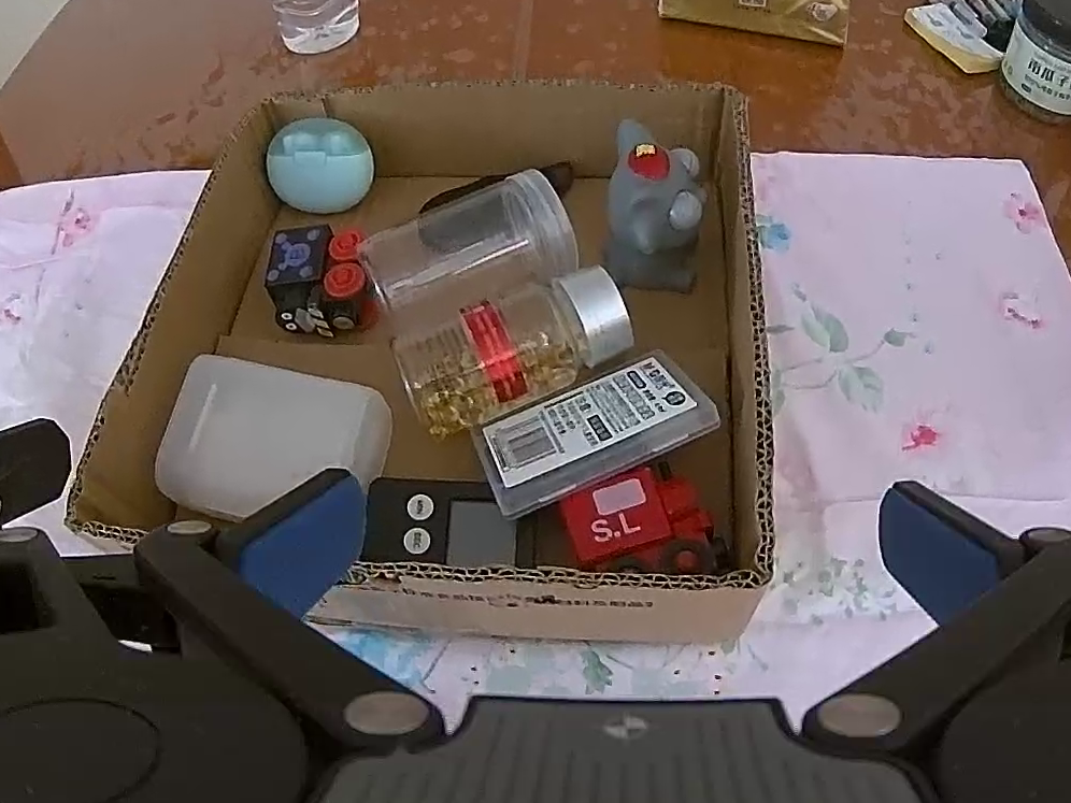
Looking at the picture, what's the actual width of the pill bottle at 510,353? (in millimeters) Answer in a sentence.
The breadth of the pill bottle at 510,353 is about 43 millimetres.

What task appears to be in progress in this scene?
A gripper appears to be positioned to pick up or sort small objects in an open container.

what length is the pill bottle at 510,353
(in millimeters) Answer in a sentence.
Measured end to end, the pill bottle at 510,353 is approximately 91 millimetres.

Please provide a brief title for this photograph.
Gripper Above Assorted Items

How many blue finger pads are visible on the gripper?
Two blue finger pads are visible on the gripper.

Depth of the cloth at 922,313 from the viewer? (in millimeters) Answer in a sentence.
The picture puts the cloth at 922,313 at a depth of 386 millimetres.

